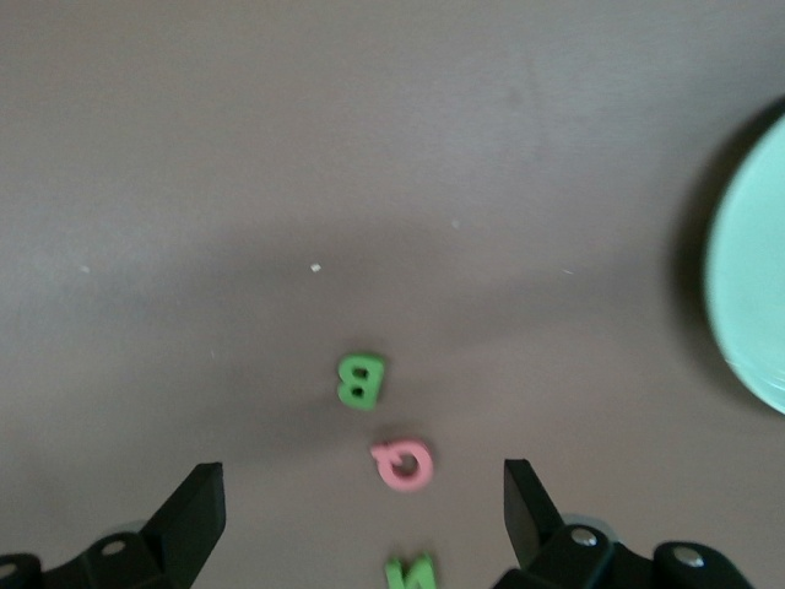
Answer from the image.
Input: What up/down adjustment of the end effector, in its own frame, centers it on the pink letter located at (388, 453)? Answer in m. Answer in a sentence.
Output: In the gripper frame, the vertical correction needed to align with the pink letter located at (388, 453) is 0.050 meters down.
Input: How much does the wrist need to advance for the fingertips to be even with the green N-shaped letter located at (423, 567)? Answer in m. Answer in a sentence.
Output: For the fingertips to be even with the green N-shaped letter located at (423, 567), the arm must advance 0.127 meters.
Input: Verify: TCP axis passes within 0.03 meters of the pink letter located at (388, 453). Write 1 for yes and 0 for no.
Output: 0
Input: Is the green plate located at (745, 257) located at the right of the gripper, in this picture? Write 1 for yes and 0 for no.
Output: 1
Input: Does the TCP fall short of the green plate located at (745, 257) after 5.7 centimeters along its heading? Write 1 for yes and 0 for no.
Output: 1
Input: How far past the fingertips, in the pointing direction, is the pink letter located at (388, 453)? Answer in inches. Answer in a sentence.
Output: Only counting the approach direction, the pink letter located at (388, 453) is forward of the fingertip plane by 4.7 inches.
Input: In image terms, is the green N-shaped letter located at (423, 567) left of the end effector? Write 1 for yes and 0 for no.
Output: 0
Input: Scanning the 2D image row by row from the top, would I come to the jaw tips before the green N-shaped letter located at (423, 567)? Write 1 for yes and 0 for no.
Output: 1.
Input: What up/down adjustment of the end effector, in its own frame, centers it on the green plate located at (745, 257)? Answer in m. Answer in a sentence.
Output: In the gripper's own frame, the vertical correction needed to align with the green plate located at (745, 257) is 0.070 meters up.
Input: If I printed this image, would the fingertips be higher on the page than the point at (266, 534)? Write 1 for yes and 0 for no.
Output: 1.
